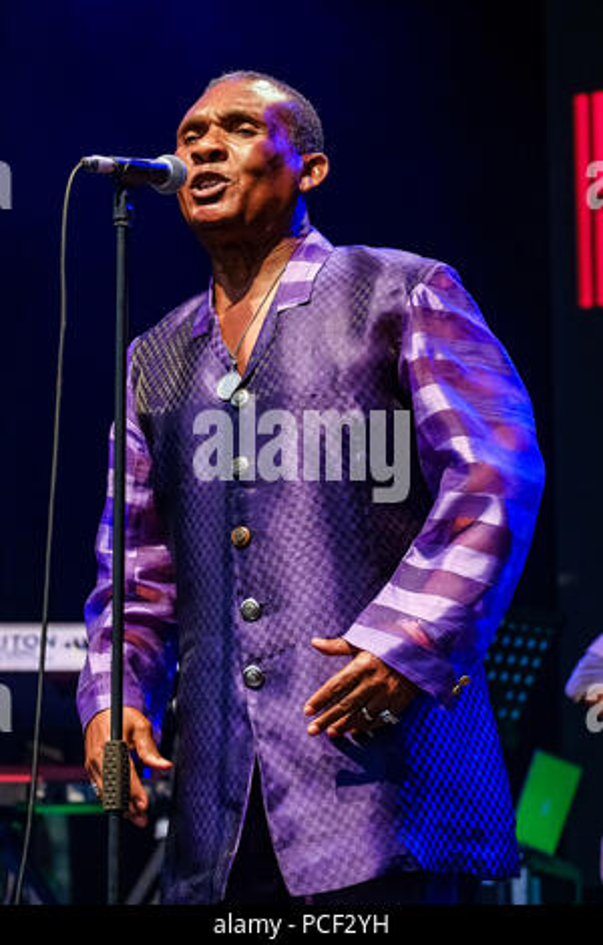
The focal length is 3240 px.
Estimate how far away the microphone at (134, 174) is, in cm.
480.4
